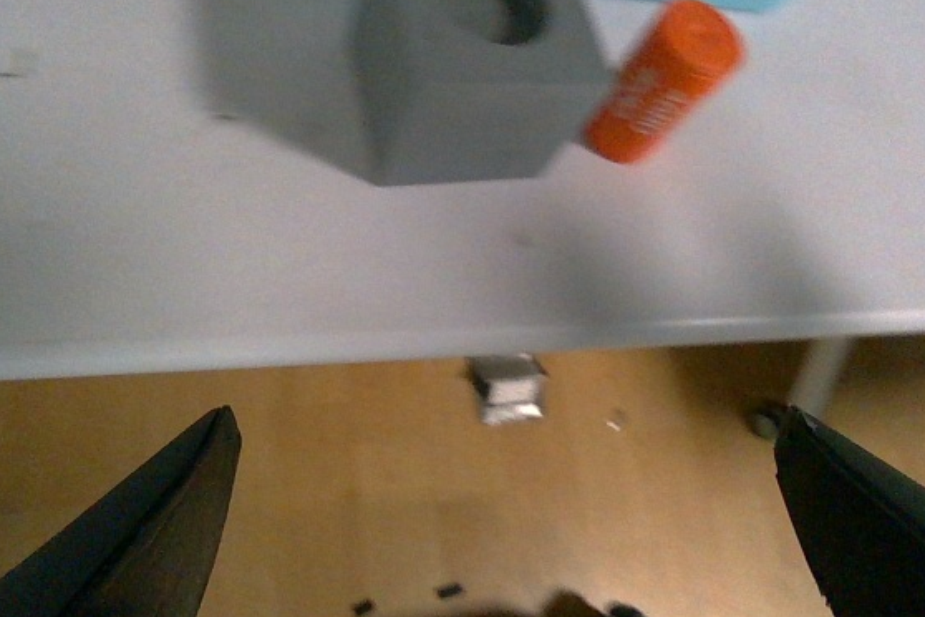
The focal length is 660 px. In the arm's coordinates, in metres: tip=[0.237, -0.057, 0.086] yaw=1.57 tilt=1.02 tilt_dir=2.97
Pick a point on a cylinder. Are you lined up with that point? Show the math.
Cylinder: pixel (662, 82)
Where the gripper would land if lowered straight down: (319, 532)
Gap right in the picture ≈ 0.131 m
Gap up in the picture ≈ 0.195 m
Picture right, in the arm's axes = (cos(yaw), sin(yaw)) = (cos(1.57), sin(1.57)) = (0.001, 1.000)
Picture up, in the arm's axes = (-sin(yaw), cos(yaw)) = (-1.000, 0.001)
Move = gap right * picture right + gap up * picture up = 0.131 * (0.001, 1.000) + 0.195 * (-1.000, 0.001) = (-0.195, 0.131) m
Target = tip + move = (0.237, -0.057) + (-0.195, 0.131) = (0.042, 0.074) m
Length of the move = sqrt((-0.195)^2 + 0.131^2) = 0.235 m
Lined up (within 0.02 m)? 0.235 >= 0.02, so no
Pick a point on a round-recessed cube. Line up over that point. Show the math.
Round-recessed cube: pixel (468, 68)
Where the gripper would land if lowered straight down: (319, 532)
Gap right in the picture ≈ 0.029 m
Gap up in the picture ≈ 0.161 m
Picture right, in the arm's axes = (cos(yaw), sin(yaw)) = (cos(1.57), sin(1.57)) = (0.001, 1.000)
Picture up, in the arm's axes = (-sin(yaw), cos(yaw)) = (-1.000, 0.001)
Move = gap right * picture right + gap up * picture up = 0.029 * (0.001, 1.000) + 0.161 * (-1.000, 0.001) = (-0.161, 0.029) m
Target = tip + move = (0.237, -0.057) + (-0.161, 0.029) = (0.076, -0.028) m
Length of the move = sqrt((-0.161)^2 + 0.029^2) = 0.164 m
Lined up before moving (within 0.02 m)? 0.164 >= 0.02, so no
